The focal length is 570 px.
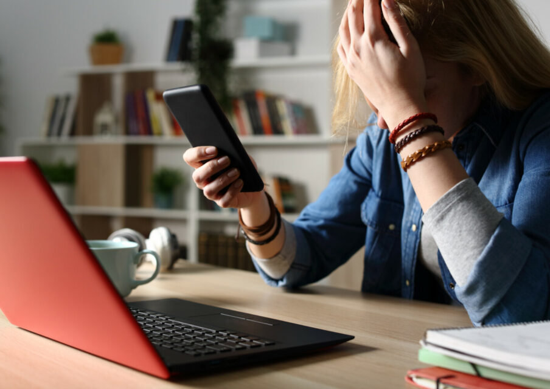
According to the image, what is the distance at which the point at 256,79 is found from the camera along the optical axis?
11.2 feet

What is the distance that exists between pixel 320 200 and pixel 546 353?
0.83 meters

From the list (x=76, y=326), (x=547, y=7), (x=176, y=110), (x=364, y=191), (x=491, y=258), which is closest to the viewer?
(x=76, y=326)

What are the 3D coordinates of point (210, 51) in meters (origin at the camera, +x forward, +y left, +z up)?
(3.24, 0.37, 0.81)

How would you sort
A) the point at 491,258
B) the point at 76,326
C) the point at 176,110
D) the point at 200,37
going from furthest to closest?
1. the point at 200,37
2. the point at 176,110
3. the point at 491,258
4. the point at 76,326

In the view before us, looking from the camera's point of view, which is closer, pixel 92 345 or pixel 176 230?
pixel 92 345

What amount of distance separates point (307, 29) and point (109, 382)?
3.00 metres

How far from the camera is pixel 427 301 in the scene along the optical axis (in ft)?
3.80

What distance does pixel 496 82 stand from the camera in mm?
911

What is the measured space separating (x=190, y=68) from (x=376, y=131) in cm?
235

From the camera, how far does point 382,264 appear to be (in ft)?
3.86

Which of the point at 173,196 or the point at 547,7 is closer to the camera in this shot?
the point at 547,7

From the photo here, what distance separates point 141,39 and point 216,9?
2.39 ft

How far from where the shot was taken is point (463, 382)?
1.50ft

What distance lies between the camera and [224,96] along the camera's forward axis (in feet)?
10.5

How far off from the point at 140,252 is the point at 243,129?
7.75ft

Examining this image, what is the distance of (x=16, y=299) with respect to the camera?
634 mm

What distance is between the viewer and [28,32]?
4074mm

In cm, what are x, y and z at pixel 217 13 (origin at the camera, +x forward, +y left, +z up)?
(327, 33, 104)

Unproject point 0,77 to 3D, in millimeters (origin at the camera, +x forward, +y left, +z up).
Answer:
(4129, 1981, 846)

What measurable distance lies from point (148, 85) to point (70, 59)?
28.7 inches

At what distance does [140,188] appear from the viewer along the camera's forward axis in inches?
148

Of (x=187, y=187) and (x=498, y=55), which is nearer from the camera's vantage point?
(x=498, y=55)
